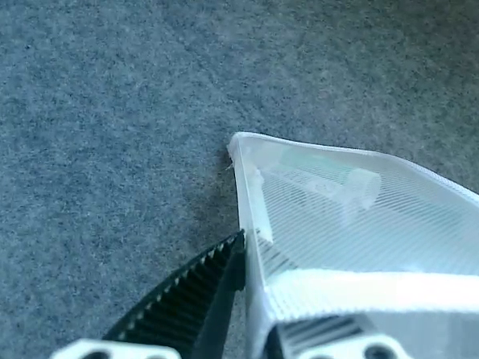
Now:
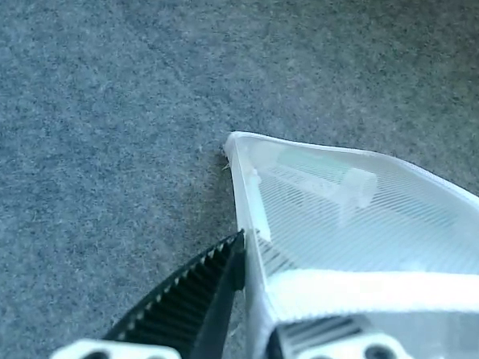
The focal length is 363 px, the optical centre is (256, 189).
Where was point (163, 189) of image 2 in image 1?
[190, 190]
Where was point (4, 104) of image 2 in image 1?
[41, 94]
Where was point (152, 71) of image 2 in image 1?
[187, 72]
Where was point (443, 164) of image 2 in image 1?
[470, 186]
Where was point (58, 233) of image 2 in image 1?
[85, 225]
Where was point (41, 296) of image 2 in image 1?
[64, 287]
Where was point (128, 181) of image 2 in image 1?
[156, 179]
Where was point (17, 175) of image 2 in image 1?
[49, 166]
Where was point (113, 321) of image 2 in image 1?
hidden
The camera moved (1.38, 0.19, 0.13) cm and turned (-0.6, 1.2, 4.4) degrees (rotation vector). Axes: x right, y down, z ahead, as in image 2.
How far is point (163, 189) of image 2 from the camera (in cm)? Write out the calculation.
Same point in image 1: (190, 190)
Lens distortion: small
Corrected for the turn = (190, 190) rotated by (0.6, -1.2, -4.4) degrees = (182, 192)
Shift in x = 182 - 163 = 19 px
Pixels from centre = 182 - 256 = -74 px
Depth = (focal length · move right - pixels from centre · move ahead) / shift = (363 · 1.38 - (-74) · 0.13) / 19 = (500.94 - (-9.62)) / 19 = 510.56 / 19 = 26.9 cm
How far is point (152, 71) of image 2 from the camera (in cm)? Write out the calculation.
Same point in image 1: (187, 72)
Lens distortion: small
Corrected for the turn = (187, 72) rotated by (0.6, -1.2, -4.4) degrees = (170, 73)
Shift in x = 170 - 152 = 18 px
Pixels from centre = 170 - 256 = -86 px
Depth = (focal length · move right - pixels from centre · move ahead) / shift = (363 · 1.38 - (-86) · 0.13) / 18 = (500.94 - (-11.18)) / 18 = 512.12 / 18 = 28.5 cm
